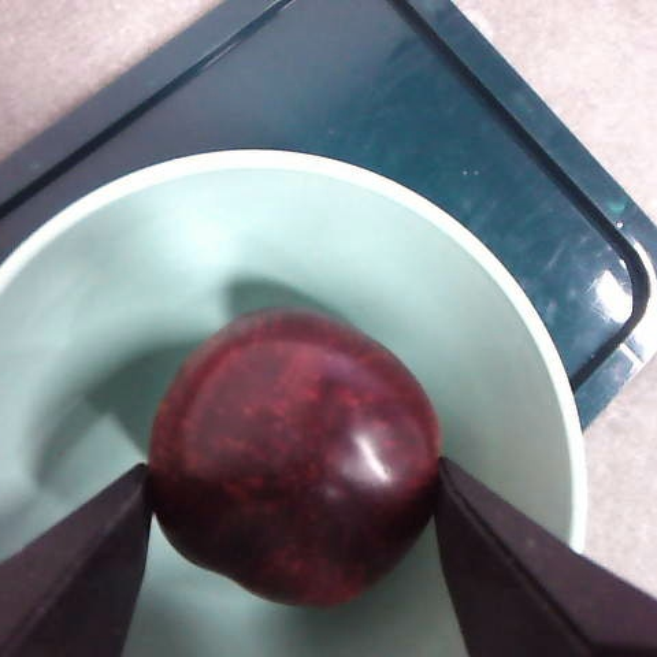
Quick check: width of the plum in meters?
0.054

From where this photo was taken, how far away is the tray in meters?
0.198

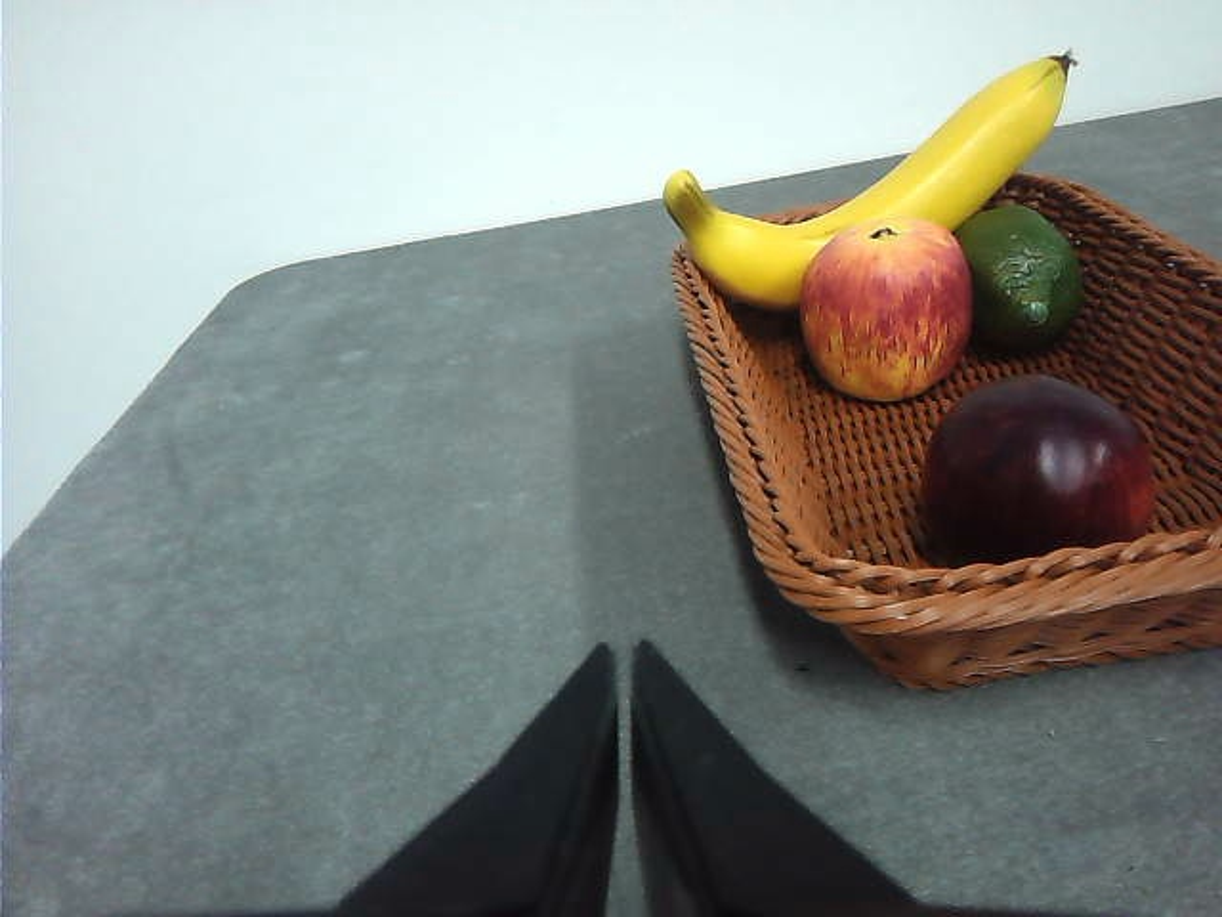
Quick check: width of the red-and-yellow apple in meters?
0.067

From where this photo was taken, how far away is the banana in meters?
0.406

